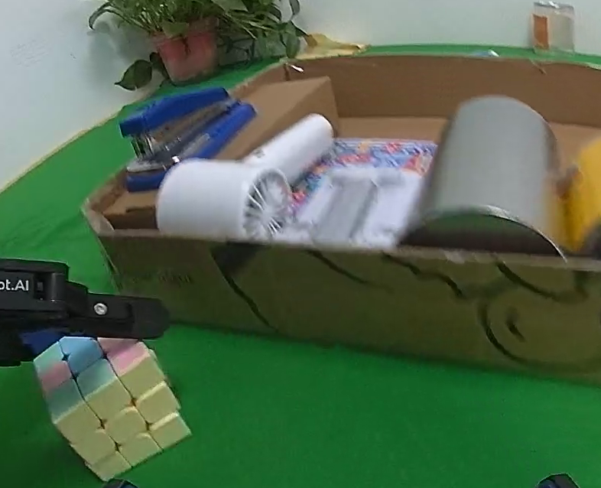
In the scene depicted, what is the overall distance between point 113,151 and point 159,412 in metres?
0.582

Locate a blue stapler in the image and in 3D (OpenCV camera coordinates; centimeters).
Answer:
[183, 126], at (-8.7, -9.0, 33.8)

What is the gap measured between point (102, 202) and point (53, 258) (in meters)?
0.170

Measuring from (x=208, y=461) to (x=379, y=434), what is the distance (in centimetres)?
8.7

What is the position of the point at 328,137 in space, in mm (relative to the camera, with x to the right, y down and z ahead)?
(20, -83, 359)

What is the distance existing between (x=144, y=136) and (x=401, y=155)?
0.187m

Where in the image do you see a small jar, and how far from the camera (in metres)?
(553, 27), 0.750 metres

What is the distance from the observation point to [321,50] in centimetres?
99.6

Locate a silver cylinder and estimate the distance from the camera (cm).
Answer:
(496, 180), 20.3 cm

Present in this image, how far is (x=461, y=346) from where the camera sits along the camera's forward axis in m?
0.222

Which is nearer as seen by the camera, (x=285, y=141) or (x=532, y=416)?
(x=532, y=416)

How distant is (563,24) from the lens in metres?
0.743

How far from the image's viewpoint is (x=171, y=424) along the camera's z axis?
0.717ft

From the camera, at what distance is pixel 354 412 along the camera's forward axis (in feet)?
0.719

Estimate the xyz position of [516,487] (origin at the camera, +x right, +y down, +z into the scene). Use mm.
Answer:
(93, 101, 166)

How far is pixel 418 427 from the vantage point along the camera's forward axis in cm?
20.4

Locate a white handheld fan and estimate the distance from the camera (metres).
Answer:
[244, 187], 0.242 metres

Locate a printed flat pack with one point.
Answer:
(374, 164)

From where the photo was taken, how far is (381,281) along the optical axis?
215 mm

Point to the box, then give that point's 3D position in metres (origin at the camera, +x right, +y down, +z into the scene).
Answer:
(488, 317), at (0.087, 0.032, 0.204)

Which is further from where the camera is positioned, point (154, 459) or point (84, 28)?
point (84, 28)

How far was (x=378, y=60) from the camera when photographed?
0.496 metres

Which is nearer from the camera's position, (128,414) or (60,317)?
(60,317)
